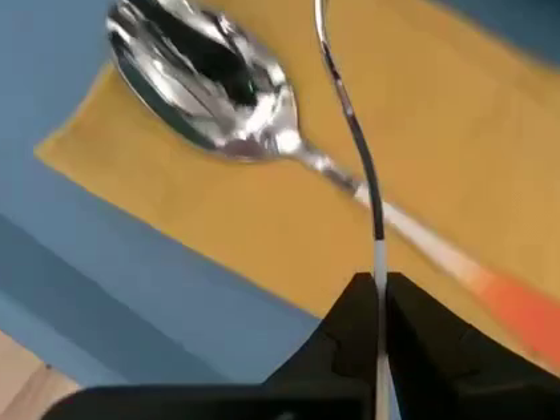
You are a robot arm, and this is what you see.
1. How far away does the folded yellow napkin at (504,168) sit from the point where this was shot? A rough figure will do.
approximately 15 centimetres
2. How far away does pixel (103,44) sit from the point where this was shot? A rough figure will do.
approximately 17 centimetres
3. How far away does pixel (168,243) sit from the point where this was shot? A rough figure will do.
approximately 17 centimetres
4. How far away does pixel (75,69) sit from the point where this was shot? A rough figure will do.
approximately 17 centimetres
5. How far away does pixel (142,88) sit from the point where this was shot? A rough figure will do.
approximately 15 centimetres
6. How far away does pixel (9,59) sit from the point where this was shot? A rough figure will do.
approximately 17 centimetres
7. Distance from the folded yellow napkin at (504,168) to pixel (168,243)? A rough figure will do.
approximately 13 centimetres
8. At what distance from the camera does pixel (426,222) appear? A rough figure will do.
approximately 15 centimetres
